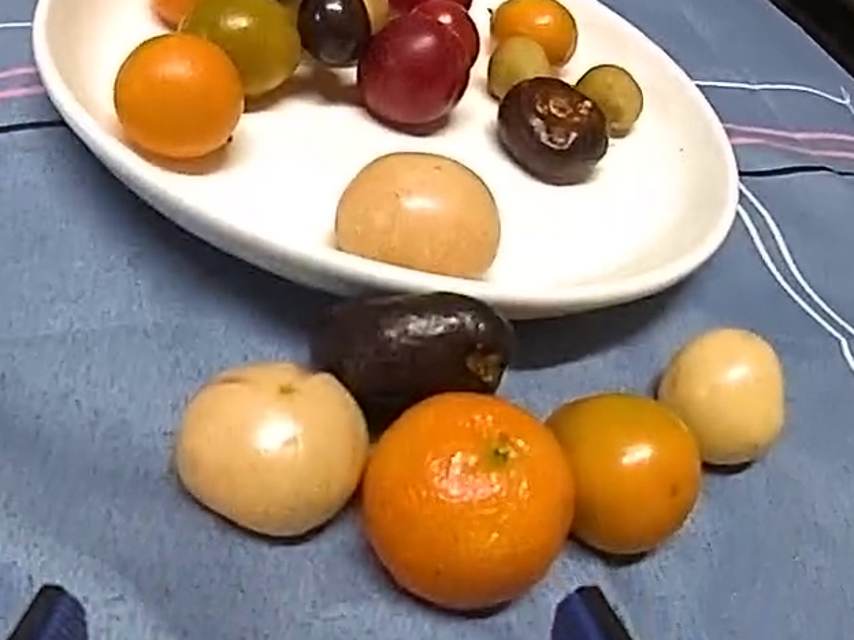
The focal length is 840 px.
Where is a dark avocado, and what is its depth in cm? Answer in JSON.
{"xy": [412, 346], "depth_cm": 18.4}
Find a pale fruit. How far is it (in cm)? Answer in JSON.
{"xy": [270, 447], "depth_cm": 17.2}
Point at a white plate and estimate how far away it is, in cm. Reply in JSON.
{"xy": [643, 222], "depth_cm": 27.6}
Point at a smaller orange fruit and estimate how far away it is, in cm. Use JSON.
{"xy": [630, 471], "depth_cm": 18.1}
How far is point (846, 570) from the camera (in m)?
0.207
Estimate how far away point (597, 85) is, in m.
0.303
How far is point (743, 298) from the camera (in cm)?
27.4
